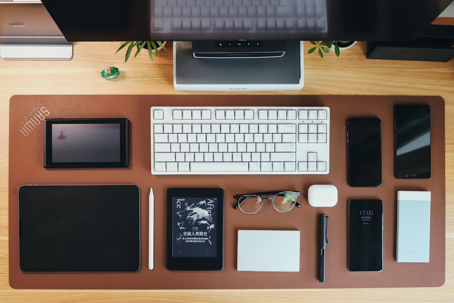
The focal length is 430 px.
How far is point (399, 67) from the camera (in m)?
0.889
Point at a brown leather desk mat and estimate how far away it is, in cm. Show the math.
Location: (231, 187)
Endpoints: (11, 174), (444, 212)
Size in the image = √((444 − 11)² + (212 − 174)²) = 435 px
Actual size ≈ 90.1 cm
Distance from the camera = focal length × actual size ÷ size in the image = 430 × 90.1 ÷ 435 = 89.1 cm
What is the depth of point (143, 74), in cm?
88.7
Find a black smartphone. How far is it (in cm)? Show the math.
Location: (412, 141)
Endpoints: (412, 104), (413, 178)
Size in the image = √((413 − 412)² + (178 − 104)²) = 74 px
Actual size ≈ 15.1 cm
Distance from the camera = focal length × actual size ÷ size in the image = 430 × 15.1 ÷ 74 = 87.7 cm
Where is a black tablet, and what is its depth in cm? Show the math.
Location: (79, 228)
Endpoints: (19, 228), (139, 228)
Size in the image = 139 − 19 = 120 px
Actual size ≈ 24.7 cm
Distance from the camera = focal length × actual size ÷ size in the image = 430 × 24.7 ÷ 120 = 88.5 cm
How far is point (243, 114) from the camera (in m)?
0.862
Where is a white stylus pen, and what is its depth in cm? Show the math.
Location: (151, 229)
Endpoints: (151, 188), (151, 269)
Size in the image = 269 − 188 = 81 px
Actual size ≈ 16.6 cm
Distance from the camera = focal length × actual size ÷ size in the image = 430 × 16.6 ÷ 81 = 88.1 cm
